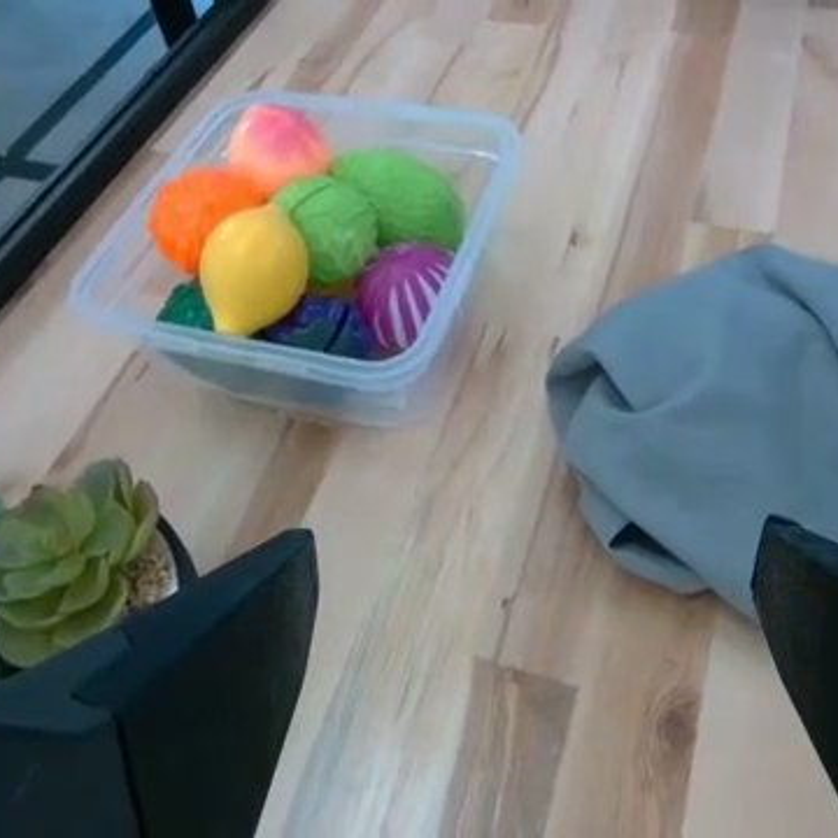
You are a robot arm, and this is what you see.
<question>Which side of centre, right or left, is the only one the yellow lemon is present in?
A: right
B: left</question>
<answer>B: left</answer>
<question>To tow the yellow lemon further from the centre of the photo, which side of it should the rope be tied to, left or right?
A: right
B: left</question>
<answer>B: left</answer>
